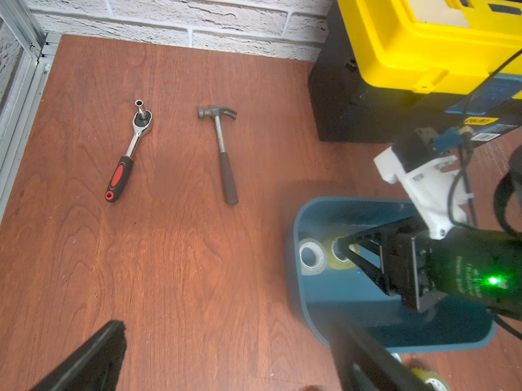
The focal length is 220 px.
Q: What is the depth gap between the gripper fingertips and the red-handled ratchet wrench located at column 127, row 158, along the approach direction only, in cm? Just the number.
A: 25.3
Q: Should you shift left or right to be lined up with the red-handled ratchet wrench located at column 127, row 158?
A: left
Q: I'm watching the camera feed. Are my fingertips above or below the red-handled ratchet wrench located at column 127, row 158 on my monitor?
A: below
